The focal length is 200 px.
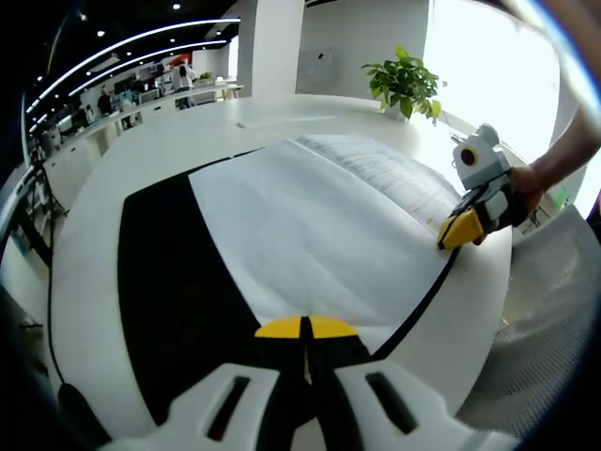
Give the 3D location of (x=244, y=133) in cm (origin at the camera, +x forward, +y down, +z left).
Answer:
(38.0, -19.6, 12.7)

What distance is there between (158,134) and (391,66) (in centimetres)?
94.8

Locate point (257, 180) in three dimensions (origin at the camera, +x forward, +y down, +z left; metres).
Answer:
(0.235, -0.055, 0.057)

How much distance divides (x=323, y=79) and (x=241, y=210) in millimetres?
3454

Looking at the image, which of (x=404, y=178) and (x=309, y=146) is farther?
(x=309, y=146)

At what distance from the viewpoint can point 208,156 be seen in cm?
29.3

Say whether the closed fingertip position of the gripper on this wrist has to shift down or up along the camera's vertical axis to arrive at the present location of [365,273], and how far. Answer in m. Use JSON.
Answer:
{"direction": "up", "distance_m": 0.020}

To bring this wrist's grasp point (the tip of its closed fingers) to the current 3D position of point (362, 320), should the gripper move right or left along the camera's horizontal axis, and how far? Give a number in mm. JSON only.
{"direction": "right", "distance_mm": 36}

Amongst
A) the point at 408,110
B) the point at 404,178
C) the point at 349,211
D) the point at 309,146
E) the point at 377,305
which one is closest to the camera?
the point at 377,305

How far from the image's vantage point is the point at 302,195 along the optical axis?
0.709ft

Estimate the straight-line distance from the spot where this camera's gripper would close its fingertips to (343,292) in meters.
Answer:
0.034

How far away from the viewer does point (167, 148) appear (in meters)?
0.328

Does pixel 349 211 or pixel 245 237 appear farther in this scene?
pixel 349 211

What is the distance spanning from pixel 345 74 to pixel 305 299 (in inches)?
129.81

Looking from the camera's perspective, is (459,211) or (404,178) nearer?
(459,211)

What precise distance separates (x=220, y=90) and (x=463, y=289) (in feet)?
8.489

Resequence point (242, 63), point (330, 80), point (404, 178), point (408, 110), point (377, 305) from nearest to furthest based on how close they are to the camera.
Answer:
1. point (377, 305)
2. point (404, 178)
3. point (408, 110)
4. point (242, 63)
5. point (330, 80)

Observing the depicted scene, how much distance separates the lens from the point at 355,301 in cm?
13.2

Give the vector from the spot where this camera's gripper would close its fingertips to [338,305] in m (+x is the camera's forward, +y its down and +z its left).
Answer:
(0.014, -0.002, -0.021)

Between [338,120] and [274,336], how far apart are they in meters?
0.577

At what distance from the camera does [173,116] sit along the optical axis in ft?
1.937

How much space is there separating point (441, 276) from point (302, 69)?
3.867m

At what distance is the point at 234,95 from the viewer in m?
2.060

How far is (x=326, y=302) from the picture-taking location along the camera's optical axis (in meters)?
0.131

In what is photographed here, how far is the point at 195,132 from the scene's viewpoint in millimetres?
404

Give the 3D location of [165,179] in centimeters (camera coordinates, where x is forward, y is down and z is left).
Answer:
(23.6, -6.7, 20.4)

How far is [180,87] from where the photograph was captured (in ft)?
9.059
